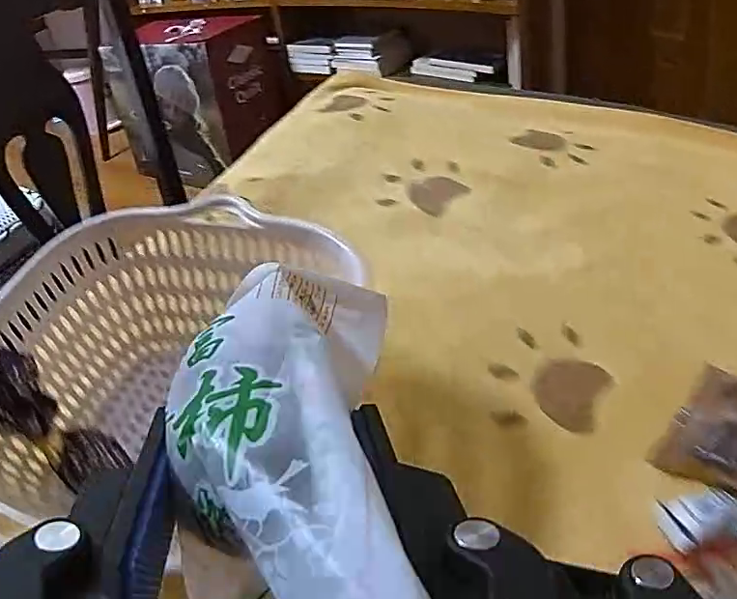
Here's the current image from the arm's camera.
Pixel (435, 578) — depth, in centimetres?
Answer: approx. 7.9cm
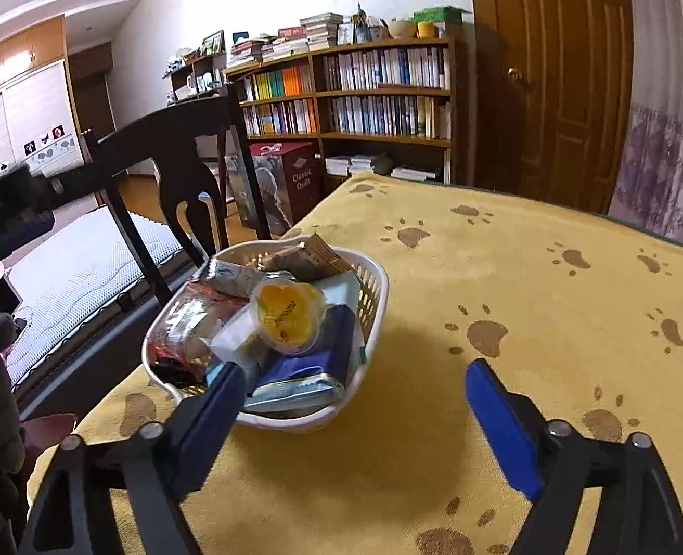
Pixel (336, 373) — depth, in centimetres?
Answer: approx. 16.4cm
